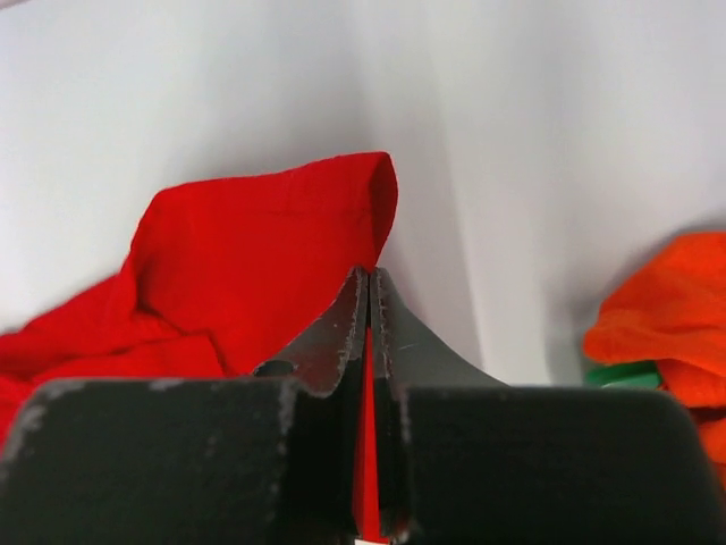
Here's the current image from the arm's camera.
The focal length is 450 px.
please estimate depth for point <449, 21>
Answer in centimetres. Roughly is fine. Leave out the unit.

39

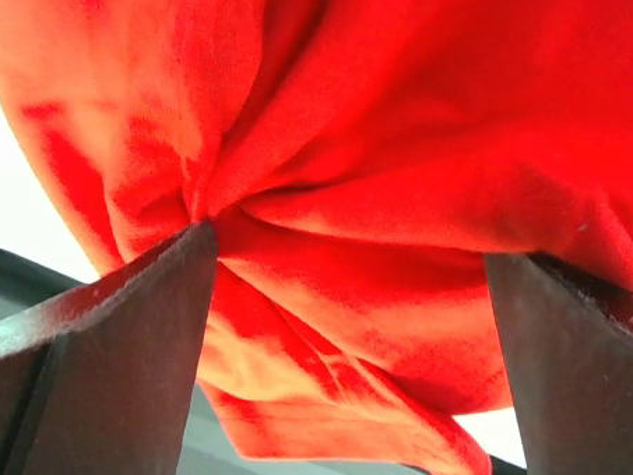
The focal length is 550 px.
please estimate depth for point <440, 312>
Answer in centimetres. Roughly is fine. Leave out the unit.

15

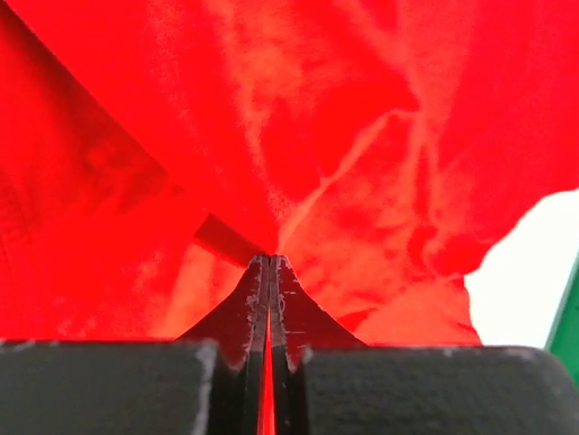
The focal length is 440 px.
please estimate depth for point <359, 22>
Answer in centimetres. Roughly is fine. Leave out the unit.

20

